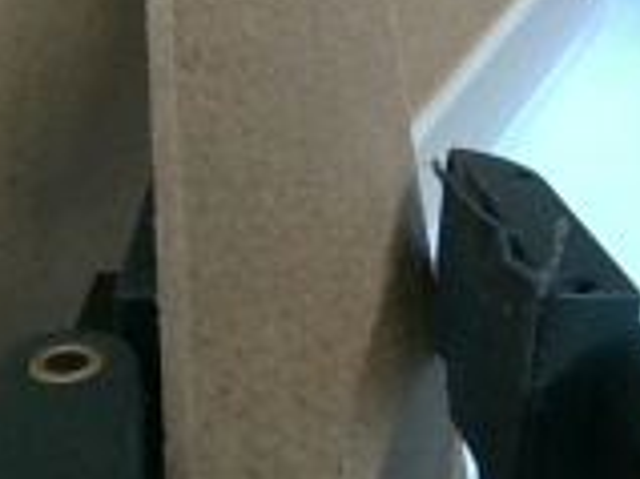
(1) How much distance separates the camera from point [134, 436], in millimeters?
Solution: 64 millimeters
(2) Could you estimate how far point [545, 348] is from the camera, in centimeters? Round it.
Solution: 7 centimeters
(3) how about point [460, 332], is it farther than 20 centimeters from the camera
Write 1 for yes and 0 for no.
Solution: 0
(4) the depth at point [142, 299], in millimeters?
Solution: 77 millimeters
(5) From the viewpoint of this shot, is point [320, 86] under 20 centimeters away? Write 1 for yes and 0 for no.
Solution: 1
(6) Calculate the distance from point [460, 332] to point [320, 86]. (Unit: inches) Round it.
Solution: 1 inch
